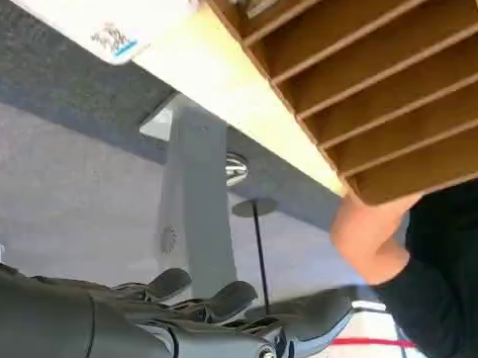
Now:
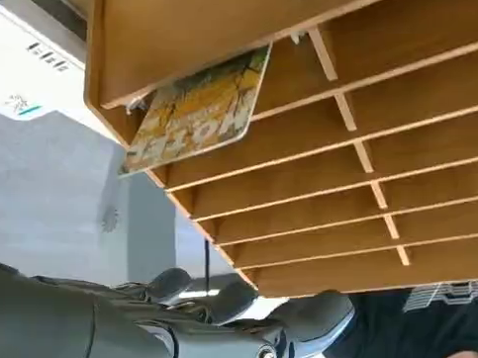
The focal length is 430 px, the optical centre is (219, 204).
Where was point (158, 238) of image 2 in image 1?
[222, 254]
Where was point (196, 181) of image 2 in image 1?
[301, 60]
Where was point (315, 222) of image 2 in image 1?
[424, 91]
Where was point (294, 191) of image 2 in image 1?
[401, 53]
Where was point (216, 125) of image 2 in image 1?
out of view
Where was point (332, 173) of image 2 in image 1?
[439, 24]
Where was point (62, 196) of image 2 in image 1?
[121, 233]
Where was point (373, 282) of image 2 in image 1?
out of view
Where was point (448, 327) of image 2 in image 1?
out of view
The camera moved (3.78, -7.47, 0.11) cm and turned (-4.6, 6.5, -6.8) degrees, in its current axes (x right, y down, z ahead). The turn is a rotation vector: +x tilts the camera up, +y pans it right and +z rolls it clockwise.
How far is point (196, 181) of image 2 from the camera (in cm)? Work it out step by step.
In image 1: (301, 60)
Lens distortion: small
Without the rotation = (301, 60) rotated by (4.6, -6.5, 6.8) degrees = (272, 32)
Disparity in y = 32 - 181 = -149 px
Pixels from centre = 32 - 204 = -172 px
Depth = (focal length * move down - pixels from centre * move ahead) / disparity = (430 * (-7.47) - (-172) * 0.11) / (-149) = (-3212.1 - (-18.92)) / (-149) = -3193.18 / (-149) = 21.4 cm
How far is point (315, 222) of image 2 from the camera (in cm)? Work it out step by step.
In image 1: (424, 91)
Lens distortion: small
Without the rotation = (424, 91) rotated by (4.6, -6.5, 6.8) degrees = (384, 82)
Disparity in y = 82 - 222 = -140 px
Pixels from centre = 82 - 204 = -122 px
Depth = (focal length * move down - pixels from centre * move ahead) / disparity = (430 * (-7.47) - (-122) * 0.11) / (-140) = (-3212.1 - (-13.42)) / (-140) = -3198.68 / (-140) = 22.8 cm
